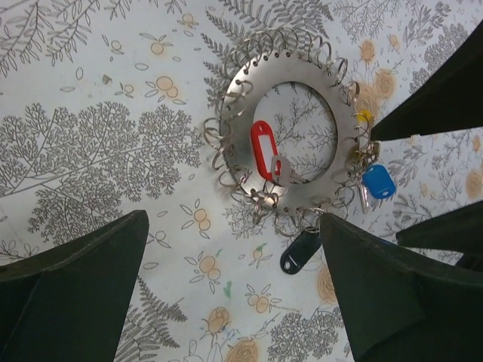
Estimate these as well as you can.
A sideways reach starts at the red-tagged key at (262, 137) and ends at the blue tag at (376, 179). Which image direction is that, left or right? right
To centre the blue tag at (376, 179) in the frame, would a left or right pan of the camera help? right
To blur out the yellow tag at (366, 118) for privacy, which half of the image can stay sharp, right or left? left
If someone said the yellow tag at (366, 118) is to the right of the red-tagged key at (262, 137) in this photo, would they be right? yes
